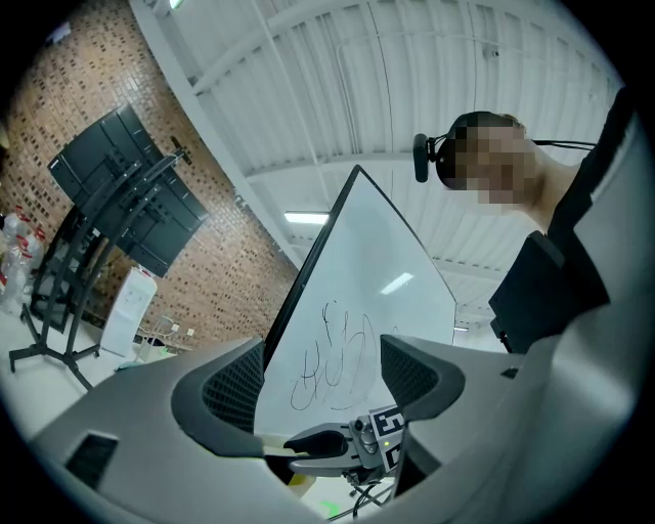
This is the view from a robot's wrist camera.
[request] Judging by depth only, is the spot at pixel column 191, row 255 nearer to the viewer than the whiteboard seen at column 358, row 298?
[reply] no
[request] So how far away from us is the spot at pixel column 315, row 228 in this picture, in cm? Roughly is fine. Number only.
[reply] 284
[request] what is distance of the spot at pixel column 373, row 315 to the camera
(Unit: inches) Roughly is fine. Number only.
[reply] 15
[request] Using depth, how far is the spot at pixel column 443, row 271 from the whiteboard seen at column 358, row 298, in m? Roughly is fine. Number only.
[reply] 2.79
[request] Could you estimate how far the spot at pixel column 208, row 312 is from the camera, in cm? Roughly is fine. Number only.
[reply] 190
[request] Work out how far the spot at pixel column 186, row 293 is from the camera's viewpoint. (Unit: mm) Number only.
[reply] 1590
